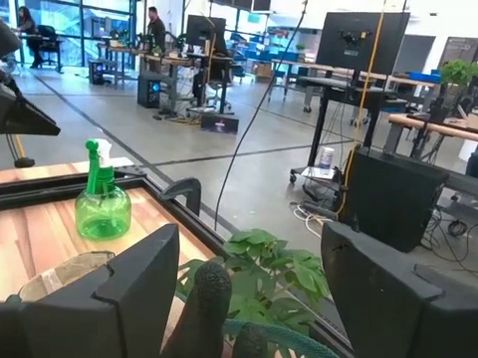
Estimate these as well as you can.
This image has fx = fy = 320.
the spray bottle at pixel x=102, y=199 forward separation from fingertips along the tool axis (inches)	14.1
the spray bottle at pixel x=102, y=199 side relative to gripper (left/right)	left
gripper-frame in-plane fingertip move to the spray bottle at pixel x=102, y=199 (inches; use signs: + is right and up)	(-7.8, -5.8)
